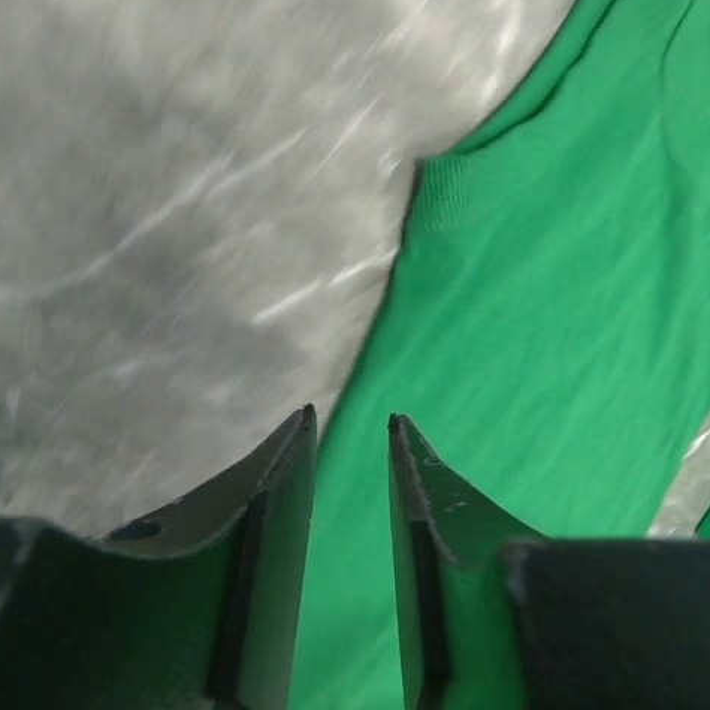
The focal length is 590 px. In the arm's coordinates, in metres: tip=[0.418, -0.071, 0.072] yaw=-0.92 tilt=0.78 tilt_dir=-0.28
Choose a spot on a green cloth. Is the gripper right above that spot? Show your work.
Green cloth: at (564, 329)
Spot straight below the gripper: (252, 351)
Gap right in the image ≈ 0.163 m
Gap up in the image ≈ -0.032 m (measured parallel to the ground, though from here the point appears above the landing spot)
Image right, in the arm's axes = (cos(yaw), sin(yaw)) = (cos(-0.92), sin(-0.92)) = (0.606, -0.796)
Image up, in the arm's axes = (-sin(yaw), cos(yaw)) = (0.796, 0.606)
Move = gap right * image right + gap up * image up = 0.163 * (0.606, -0.796) + (-0.032) * (0.796, 0.606) = (0.073, -0.149) m
New position = tip + move = (0.418, -0.071) + (0.073, -0.149) = (0.491, -0.220) m
Distance to move = sqrt(0.073^2 + (-0.149)^2) = 0.166 m
Lined up (within 0.02 m)? 0.166 >= 0.02, so no
